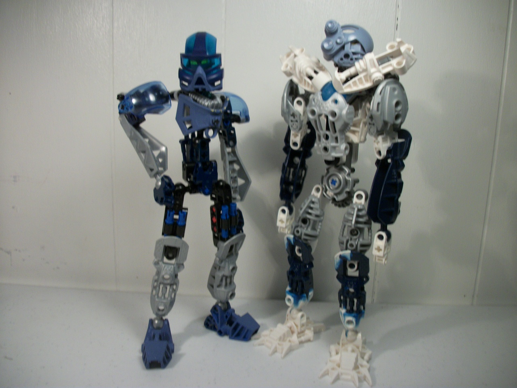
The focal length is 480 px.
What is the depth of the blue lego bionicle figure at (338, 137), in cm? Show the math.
Opposite edges: (354, 25), (322, 375)
Physical size ≈ 27.4 cm
Size in the image = √((354 − 322)² + (375 − 25)²) = 351 px
Distance = focal length × physical size ÷ size in the image = 480 × 27.4 ÷ 351 = 37.5 cm
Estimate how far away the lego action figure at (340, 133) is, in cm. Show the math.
Opposite edges: (354, 25), (322, 376)
Physical size ≈ 27.5 cm
Size in the image = √((354 − 322)² + (376 − 25)²) = 352 px
Distance = focal length × physical size ÷ size in the image = 480 × 27.5 ÷ 352 = 37.5 cm
